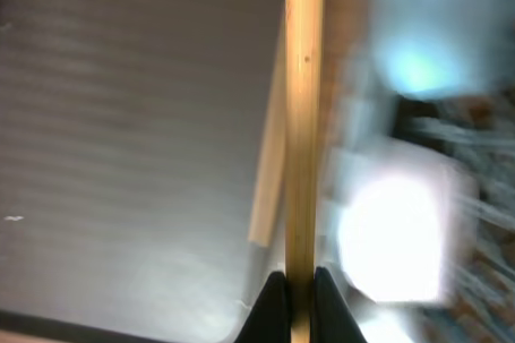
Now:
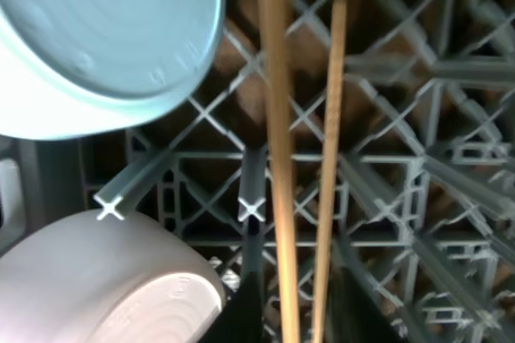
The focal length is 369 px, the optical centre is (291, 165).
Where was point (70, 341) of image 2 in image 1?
[438, 188]
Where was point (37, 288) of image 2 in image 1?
[411, 164]
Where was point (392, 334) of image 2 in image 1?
on the gripper
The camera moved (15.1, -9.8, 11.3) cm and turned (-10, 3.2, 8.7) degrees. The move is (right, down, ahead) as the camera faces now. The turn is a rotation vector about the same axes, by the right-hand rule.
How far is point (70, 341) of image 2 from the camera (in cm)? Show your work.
Same point in image 1: (438, 188)
Lens distortion: small
With the camera's turn undone = (438, 188) rotated by (10, -3.2, -8.7) degrees = (413, 103)
Disparity in x = 413 − 70 = 343 px
Pixels from centre = 413 − 291 = 122 px
Depth = (focal length × move right − pixels from centre × move ahead) / disparity = (369 × 15.1 − 122 × 11.3) / 343 = (5571.9 − 1378.6) / 343 = 4193.3 / 343 = 12.2 cm
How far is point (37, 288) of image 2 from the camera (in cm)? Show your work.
Same point in image 1: (411, 164)
Lens distortion: small
With the camera's turn undone = (411, 164) rotated by (10, -3.2, -8.7) degrees = (384, 83)
Disparity in x = 384 − 37 = 347 px
Pixels from centre = 384 − 291 = 93 px
Depth = (focal length × move right − pixels from centre × move ahead) / disparity = (369 × 15.1 − 93 × 11.3) / 347 = (5571.9 − 1050.9) / 347 = 4521 / 347 = 13.0 cm
